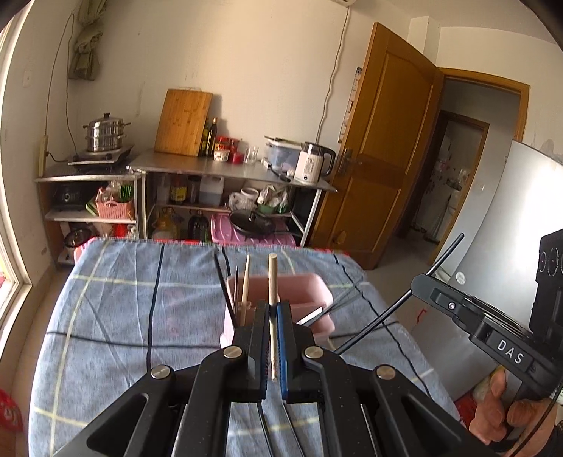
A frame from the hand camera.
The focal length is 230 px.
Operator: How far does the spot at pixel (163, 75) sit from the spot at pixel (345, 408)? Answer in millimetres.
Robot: 1720 mm
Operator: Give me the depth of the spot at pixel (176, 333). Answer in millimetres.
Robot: 340 mm
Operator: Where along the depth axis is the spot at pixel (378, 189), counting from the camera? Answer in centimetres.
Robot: 163.2 cm
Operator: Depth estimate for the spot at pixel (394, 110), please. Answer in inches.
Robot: 52.3 in
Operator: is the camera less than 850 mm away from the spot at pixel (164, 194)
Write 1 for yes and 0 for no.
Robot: 0
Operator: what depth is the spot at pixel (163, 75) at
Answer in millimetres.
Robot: 1142 mm
